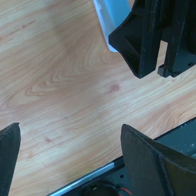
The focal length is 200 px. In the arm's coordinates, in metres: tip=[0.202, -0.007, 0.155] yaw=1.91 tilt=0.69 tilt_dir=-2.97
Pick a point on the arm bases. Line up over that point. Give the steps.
Arm bases: pixel (94, 174)
Spot straight below the gripper: (56, 95)
Gap right in the picture ≈ 0.065 m
Gap up in the picture ≈ -0.138 m
Picture right, in the arm's axes = (cos(yaw), sin(yaw)) = (cos(1.91), sin(1.91)) = (-0.333, 0.943)
Picture up, in the arm's axes = (-sin(yaw), cos(yaw)) = (-0.943, -0.333)
Move = gap right · picture right + gap up · picture up = 0.065 · (-0.333, 0.943) + (-0.138) · (-0.943, -0.333) = (0.108, 0.107) m
New position = tip + move = (0.202, -0.007) + (0.108, 0.107) = (0.310, 0.100) m
Length of the move = √(0.108² + 0.107²) = 0.152 m
Already lined up (within 0.02 m)? 0.152 ≥ 0.02, so no
